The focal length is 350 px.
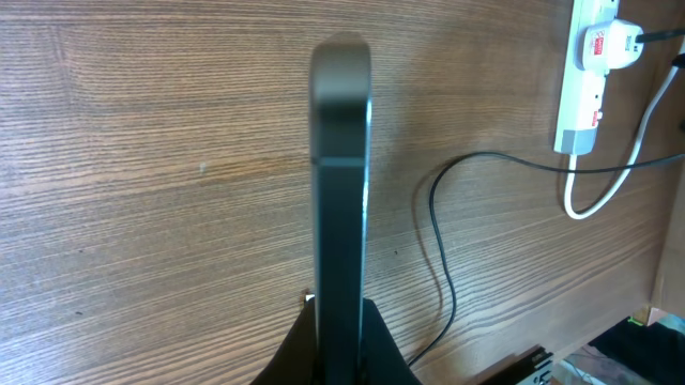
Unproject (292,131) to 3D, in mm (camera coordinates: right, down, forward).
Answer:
(-40, -50, 275)

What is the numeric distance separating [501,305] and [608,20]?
14.15 inches

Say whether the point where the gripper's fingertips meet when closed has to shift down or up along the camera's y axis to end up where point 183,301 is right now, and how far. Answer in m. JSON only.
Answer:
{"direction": "down", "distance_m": 0.048}

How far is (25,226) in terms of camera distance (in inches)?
8.20

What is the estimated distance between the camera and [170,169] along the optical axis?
24.0 centimetres

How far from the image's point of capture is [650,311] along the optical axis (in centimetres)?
72.9

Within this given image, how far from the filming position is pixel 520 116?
1.311ft

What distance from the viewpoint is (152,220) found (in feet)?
0.791

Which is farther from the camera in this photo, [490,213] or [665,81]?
[665,81]

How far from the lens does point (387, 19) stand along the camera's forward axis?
294mm

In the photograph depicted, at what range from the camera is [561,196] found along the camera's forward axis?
47.5cm

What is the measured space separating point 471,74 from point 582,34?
0.551 feet

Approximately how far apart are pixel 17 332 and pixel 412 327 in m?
0.339

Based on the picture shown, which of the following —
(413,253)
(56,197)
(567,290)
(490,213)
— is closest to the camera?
(56,197)

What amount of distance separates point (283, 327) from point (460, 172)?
0.238m

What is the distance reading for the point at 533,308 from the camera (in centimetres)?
50.3

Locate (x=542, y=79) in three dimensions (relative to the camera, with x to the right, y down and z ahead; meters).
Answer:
(0.234, -0.134, 0.404)

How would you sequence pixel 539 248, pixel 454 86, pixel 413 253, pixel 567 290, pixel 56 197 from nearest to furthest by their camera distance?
pixel 56 197 < pixel 454 86 < pixel 413 253 < pixel 539 248 < pixel 567 290

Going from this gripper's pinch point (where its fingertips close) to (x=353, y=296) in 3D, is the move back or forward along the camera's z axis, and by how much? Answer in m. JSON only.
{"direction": "back", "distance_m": 0.031}

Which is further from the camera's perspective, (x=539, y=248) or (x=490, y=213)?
(x=539, y=248)

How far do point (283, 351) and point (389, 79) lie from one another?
0.280 meters

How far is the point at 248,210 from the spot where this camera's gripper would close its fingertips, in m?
0.192

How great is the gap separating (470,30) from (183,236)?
12.59 inches

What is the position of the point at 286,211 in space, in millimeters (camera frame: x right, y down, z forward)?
(-47, 14, 287)

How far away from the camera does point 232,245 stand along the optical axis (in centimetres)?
27.2

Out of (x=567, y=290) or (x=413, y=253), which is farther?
(x=567, y=290)

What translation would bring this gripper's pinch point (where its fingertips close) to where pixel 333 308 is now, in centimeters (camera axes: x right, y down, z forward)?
(-0.1, -1.2, -3.0)
